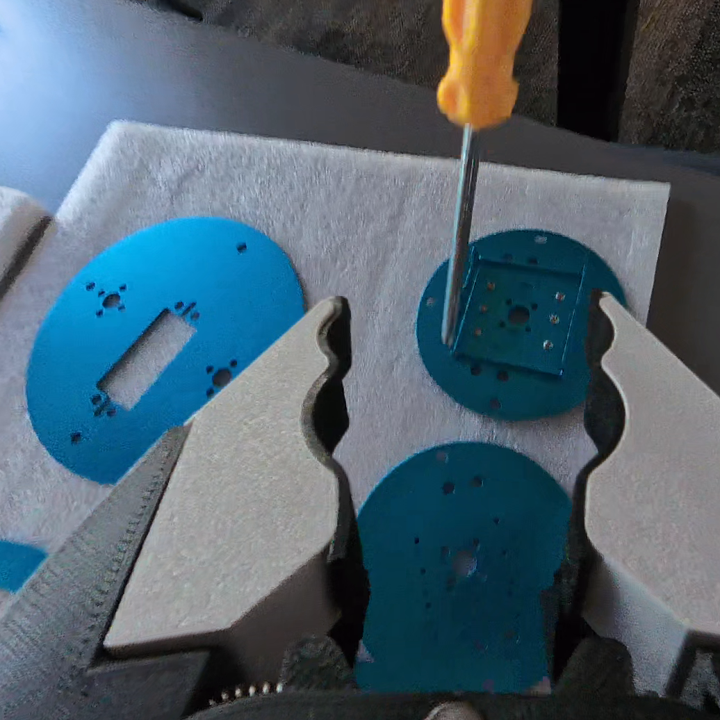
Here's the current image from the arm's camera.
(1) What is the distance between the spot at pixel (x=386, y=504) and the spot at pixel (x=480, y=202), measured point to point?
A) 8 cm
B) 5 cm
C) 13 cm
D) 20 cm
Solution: C
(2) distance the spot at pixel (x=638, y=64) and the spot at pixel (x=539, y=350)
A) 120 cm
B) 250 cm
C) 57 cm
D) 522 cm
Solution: A
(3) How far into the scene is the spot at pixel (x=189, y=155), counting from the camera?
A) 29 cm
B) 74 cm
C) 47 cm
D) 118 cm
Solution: A
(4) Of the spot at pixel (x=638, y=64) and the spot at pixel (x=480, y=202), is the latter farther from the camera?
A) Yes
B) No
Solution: B
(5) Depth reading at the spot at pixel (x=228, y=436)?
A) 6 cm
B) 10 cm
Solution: B
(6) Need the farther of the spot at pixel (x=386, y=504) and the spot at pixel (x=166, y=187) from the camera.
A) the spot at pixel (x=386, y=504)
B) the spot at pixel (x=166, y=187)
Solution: B
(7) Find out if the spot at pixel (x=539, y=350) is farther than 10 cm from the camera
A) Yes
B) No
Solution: A
